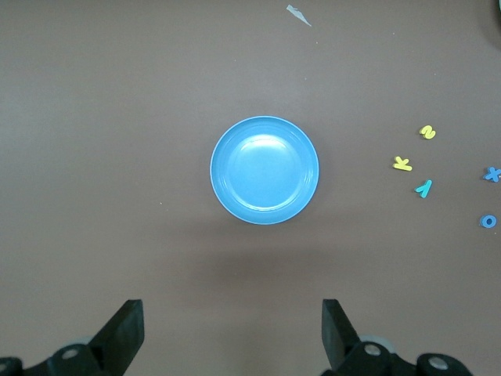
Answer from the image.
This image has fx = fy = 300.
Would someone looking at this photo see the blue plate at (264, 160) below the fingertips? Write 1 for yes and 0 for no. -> 0
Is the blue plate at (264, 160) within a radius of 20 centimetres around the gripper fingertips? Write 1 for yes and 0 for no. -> 0
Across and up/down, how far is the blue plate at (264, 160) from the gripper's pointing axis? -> right 3.2 centimetres, up 8.3 centimetres
